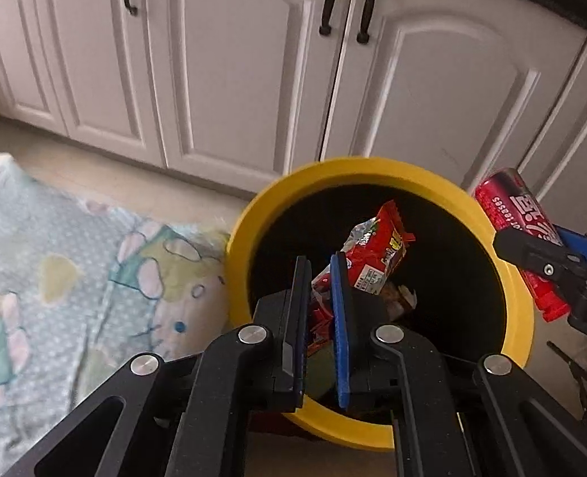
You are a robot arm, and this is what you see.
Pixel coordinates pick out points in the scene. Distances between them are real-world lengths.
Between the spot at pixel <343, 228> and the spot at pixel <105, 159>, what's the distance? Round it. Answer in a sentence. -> The straight-line distance between the spot at pixel <343, 228> and the spot at pixel <105, 159> is 93 centimeters.
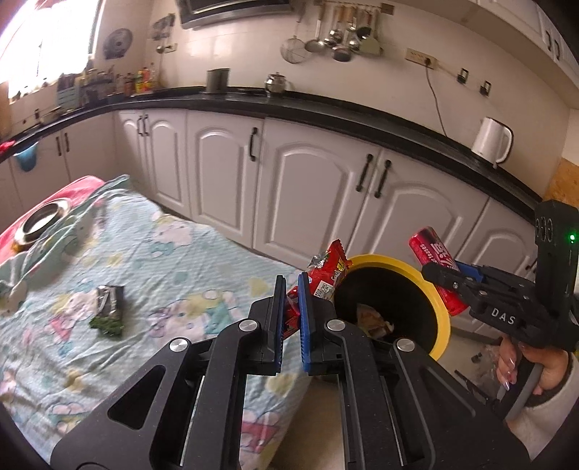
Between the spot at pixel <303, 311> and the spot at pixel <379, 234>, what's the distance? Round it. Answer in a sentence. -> The straight-line distance between the spot at pixel <303, 311> and the spot at pixel <379, 234> is 71 centimeters.
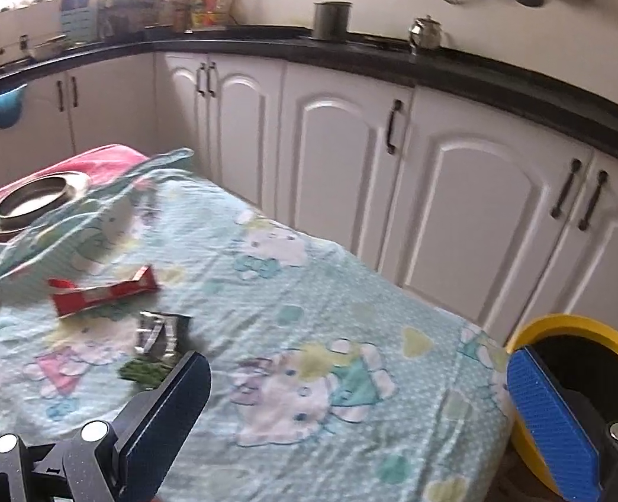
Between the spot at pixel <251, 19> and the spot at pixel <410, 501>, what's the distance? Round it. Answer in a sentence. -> The straight-line distance between the spot at pixel <251, 19> and the spot at pixel <410, 501> is 205 centimeters.
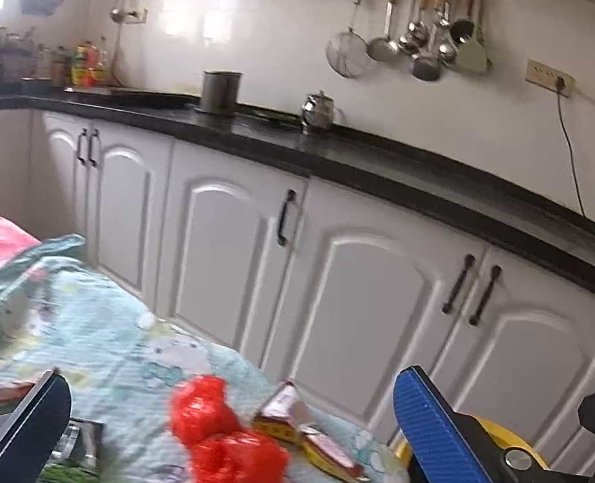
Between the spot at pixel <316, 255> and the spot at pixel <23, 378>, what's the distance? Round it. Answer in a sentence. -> The straight-line distance between the spot at pixel <316, 255> and the spot at pixel <23, 378> is 66 centimeters.
